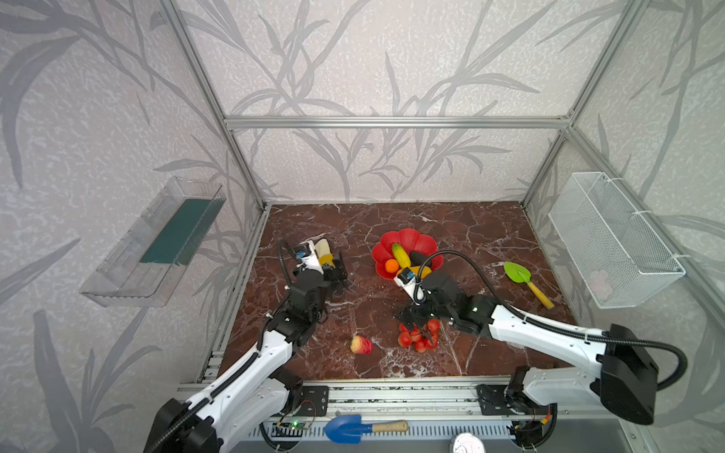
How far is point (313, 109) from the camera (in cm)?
94.6
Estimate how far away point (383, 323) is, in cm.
89.7
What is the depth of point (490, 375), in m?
0.801
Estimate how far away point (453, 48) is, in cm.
81.4
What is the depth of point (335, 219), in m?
1.194
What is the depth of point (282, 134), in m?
1.017
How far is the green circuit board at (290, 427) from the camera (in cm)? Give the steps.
Real span ≈ 9.0 cm
Opposite edges: (272, 427), (307, 427)
Span in the image = 307 - 272 = 35 px
Focal length ≈ 280 px
Distance from the camera = focal length * real span / span in the image = 280 * 9.0 / 35 = 72.0 cm
